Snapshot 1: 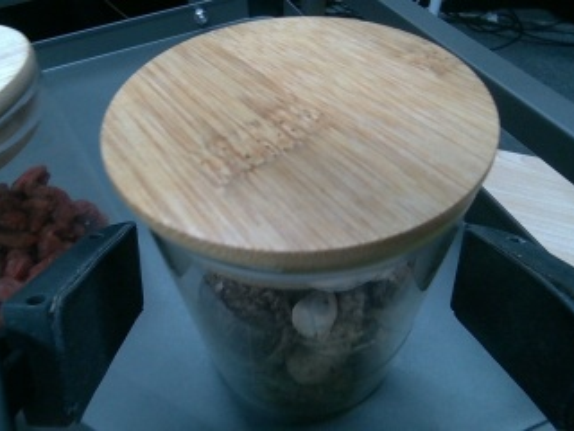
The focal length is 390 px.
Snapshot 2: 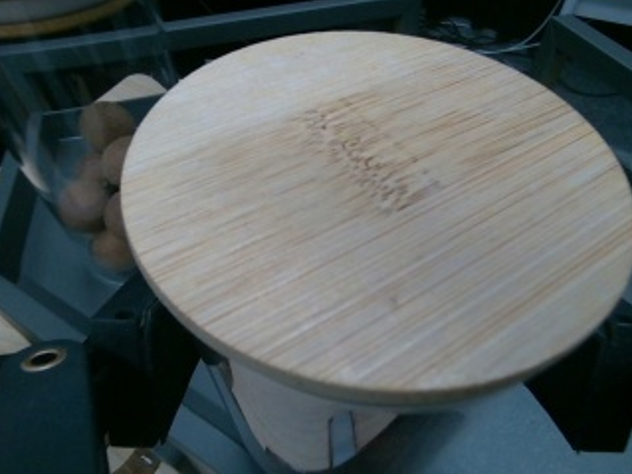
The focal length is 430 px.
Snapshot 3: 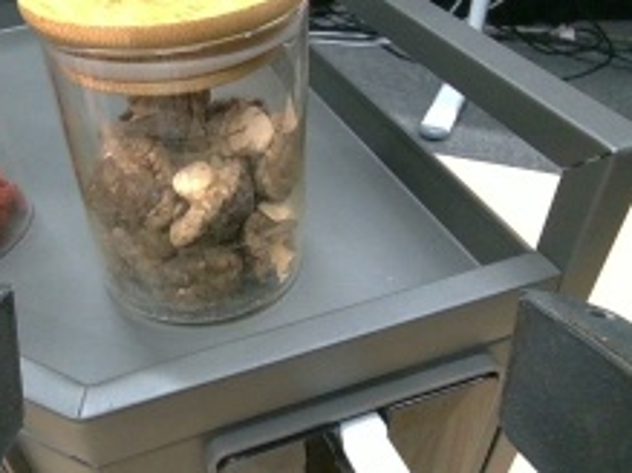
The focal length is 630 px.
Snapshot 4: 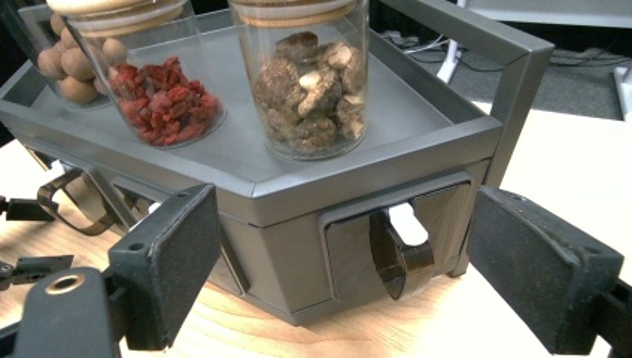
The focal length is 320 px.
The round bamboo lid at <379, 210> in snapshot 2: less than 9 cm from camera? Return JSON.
{"result": true}

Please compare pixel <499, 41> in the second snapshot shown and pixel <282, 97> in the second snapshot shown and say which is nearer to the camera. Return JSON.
{"result": "pixel <282, 97> in the second snapshot shown"}

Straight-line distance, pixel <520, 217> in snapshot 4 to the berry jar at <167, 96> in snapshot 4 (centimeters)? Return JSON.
{"result_cm": 18.0}

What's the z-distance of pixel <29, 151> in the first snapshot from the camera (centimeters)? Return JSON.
{"result_cm": 9.3}

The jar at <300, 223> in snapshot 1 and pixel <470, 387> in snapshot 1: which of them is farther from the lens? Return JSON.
{"result": "pixel <470, 387> in snapshot 1"}

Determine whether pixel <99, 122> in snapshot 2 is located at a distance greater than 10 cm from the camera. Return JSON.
{"result": true}

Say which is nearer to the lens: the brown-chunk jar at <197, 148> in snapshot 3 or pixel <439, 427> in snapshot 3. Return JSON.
{"result": "brown-chunk jar at <197, 148> in snapshot 3"}

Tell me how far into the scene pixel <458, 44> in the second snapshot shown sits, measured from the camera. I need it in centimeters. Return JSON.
{"result_cm": 177.4}

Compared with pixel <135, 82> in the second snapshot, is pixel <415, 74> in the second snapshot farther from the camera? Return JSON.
{"result": false}

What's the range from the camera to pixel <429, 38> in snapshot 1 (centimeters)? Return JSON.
{"result_cm": 15.0}

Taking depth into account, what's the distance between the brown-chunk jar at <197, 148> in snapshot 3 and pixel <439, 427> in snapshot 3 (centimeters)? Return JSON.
{"result_cm": 10.7}

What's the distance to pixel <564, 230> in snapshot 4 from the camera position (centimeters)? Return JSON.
{"result_cm": 6.9}

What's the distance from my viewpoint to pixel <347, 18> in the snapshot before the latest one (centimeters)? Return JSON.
{"result_cm": 204.7}

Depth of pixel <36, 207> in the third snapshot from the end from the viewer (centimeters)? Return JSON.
{"result_cm": 22.2}

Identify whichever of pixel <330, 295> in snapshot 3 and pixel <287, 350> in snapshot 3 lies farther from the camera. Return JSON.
{"result": "pixel <330, 295> in snapshot 3"}

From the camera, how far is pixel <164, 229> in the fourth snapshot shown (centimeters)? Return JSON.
{"result_cm": 7.0}

